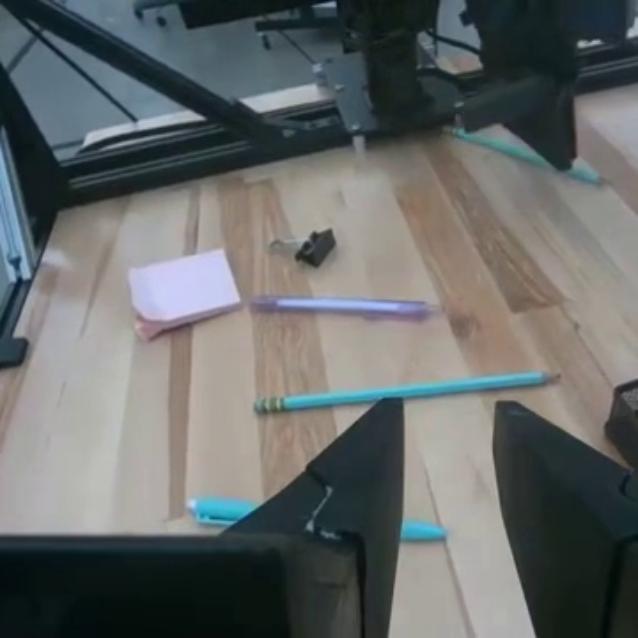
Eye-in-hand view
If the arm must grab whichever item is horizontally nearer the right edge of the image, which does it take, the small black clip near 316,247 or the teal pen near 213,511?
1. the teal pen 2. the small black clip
2.

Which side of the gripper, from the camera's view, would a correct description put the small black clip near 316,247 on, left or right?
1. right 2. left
2.

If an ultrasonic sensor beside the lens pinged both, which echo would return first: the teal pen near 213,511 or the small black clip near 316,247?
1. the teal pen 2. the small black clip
1.

